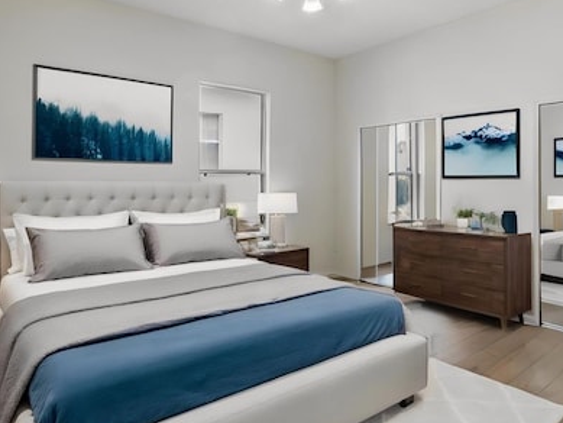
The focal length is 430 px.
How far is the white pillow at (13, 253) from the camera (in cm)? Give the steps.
Endpoints: (8, 227), (14, 273)
Real span ≈ 34.8 cm
Span in pixels = √((14 − 8)² + (273 − 227)²) = 46 px
Depth = focal length × real span / span in pixels = 430 × 34.8 / 46 = 325.3 cm
